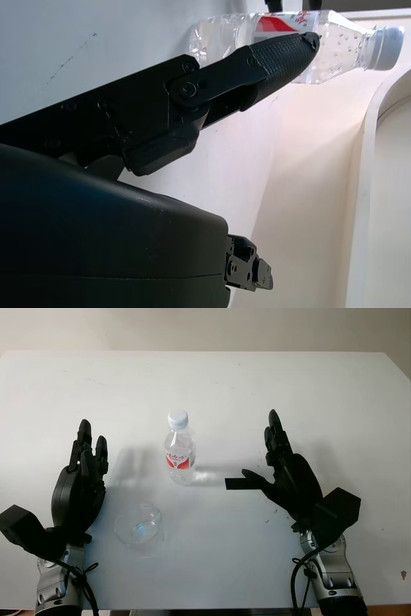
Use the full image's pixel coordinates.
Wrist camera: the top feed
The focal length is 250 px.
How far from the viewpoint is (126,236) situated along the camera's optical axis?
0.06 metres

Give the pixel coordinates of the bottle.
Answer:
[340,46]

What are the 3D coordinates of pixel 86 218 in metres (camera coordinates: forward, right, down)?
(0.054, -0.027, 0.014)

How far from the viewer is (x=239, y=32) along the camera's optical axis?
22.6 centimetres

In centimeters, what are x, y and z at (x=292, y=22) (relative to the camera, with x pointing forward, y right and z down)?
(21.0, 6.8, -11.1)

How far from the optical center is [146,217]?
6.4 cm

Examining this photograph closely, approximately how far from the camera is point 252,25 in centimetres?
22.2

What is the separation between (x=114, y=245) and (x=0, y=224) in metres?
0.02

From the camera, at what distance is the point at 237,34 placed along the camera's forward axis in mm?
226

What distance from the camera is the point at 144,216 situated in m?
0.06

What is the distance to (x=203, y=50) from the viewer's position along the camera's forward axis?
0.23 metres

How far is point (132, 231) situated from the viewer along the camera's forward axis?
0.06 metres
